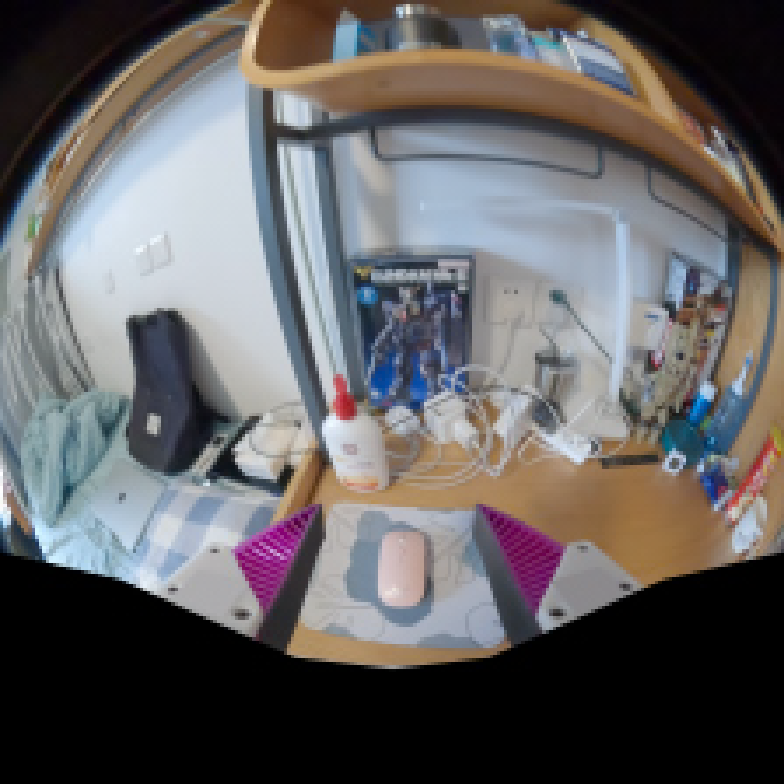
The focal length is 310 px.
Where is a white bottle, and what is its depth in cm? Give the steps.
Position in the image: (351, 439)
Opposite edges: (328, 442), (375, 427)
Size in pixels = √((375 − 328)² + (442 − 427)²) = 49 px
Actual size ≈ 6.8 cm
Depth = focal length × actual size ÷ size in pixels = 310 × 6.8 ÷ 49 = 43.0 cm
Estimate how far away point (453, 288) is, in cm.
44.6
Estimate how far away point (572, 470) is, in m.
0.451
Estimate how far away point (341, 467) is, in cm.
44.0
